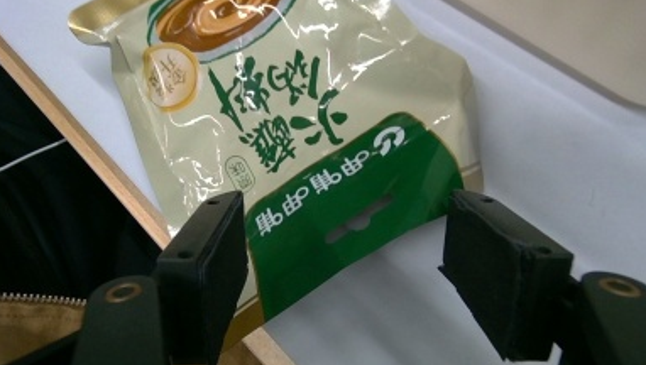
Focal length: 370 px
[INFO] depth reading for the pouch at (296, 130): 0.155 metres.
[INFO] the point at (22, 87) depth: 0.212 metres.
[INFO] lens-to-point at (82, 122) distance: 0.180 metres.
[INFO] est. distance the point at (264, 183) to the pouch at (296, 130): 0.026 metres.
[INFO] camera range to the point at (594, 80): 0.133 metres.
